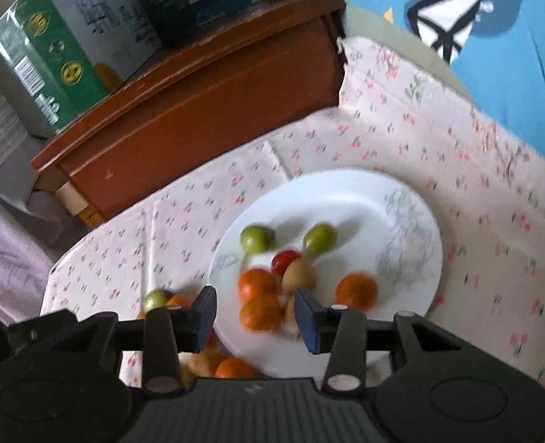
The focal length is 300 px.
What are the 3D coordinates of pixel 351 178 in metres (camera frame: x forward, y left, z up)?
(0.296, -0.079, 0.043)

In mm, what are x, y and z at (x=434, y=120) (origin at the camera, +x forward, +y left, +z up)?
(244, -150, 92)

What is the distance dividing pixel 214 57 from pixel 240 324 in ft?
0.965

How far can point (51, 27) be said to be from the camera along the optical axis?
24.2cm

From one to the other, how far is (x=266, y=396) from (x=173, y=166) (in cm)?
41.8

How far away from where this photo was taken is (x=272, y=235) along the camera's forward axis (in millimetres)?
276

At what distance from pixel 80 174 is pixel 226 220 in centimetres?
25.2

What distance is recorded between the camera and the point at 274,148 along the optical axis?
15.68 inches

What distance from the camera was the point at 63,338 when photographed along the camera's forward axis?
0.210 ft

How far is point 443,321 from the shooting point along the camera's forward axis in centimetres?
18.3

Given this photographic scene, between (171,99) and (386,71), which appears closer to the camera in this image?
(386,71)

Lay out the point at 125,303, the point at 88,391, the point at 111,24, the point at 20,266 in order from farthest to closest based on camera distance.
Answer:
the point at 20,266, the point at 111,24, the point at 125,303, the point at 88,391

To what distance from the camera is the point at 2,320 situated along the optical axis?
1.800 feet

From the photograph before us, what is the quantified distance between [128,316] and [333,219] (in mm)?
242

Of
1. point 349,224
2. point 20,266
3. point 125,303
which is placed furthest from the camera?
point 20,266

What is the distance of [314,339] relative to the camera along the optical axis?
0.094 m

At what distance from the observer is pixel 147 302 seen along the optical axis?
0.279 m

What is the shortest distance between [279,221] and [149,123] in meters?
0.226

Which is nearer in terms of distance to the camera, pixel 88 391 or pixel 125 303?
pixel 88 391

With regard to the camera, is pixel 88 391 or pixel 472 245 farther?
pixel 472 245

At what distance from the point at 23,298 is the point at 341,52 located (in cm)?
80.7

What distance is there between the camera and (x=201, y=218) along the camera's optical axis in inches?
14.39

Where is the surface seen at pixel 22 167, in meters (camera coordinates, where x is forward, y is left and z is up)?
(0.514, 0.555, 0.123)
